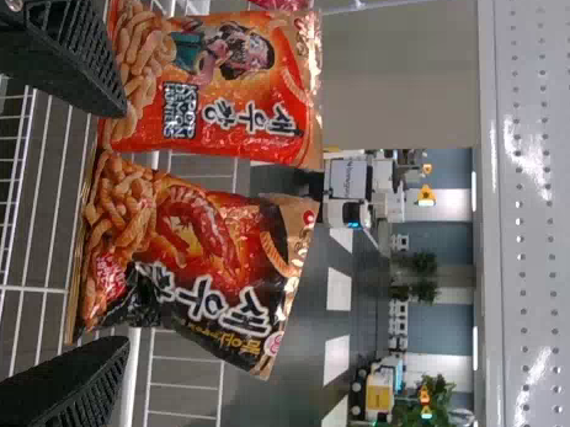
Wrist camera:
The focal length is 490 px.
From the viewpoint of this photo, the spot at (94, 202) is 0.43 meters away.
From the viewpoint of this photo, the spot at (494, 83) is 0.46 meters away.
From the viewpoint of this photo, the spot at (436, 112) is 1.85 meters away.
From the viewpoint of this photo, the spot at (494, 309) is 0.41 meters away.
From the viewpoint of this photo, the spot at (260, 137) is 0.48 meters away.
